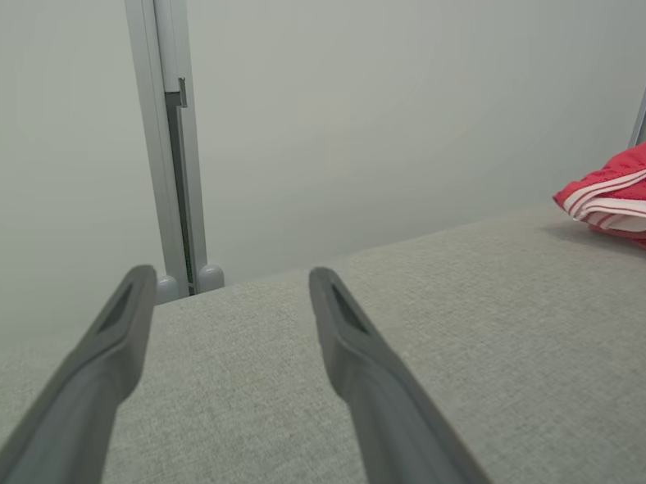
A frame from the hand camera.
depth reading for the upright metal post at (166, 131):
48.5 centimetres.
spatial distance the upright metal post at (166, 131) to pixel (622, 19):
87.3 centimetres.
pixel (403, 40) depth:
61.3 centimetres.
closest to lens, pixel (622, 19) or pixel (175, 242):
Pixel (175, 242).
depth of pixel (546, 90):
80.4 centimetres.
pixel (511, 255) range from camera:
34.6 centimetres.
pixel (253, 79) depth from viewpoint:
51.7 centimetres.
camera depth of pixel (531, 441):
17.5 centimetres.
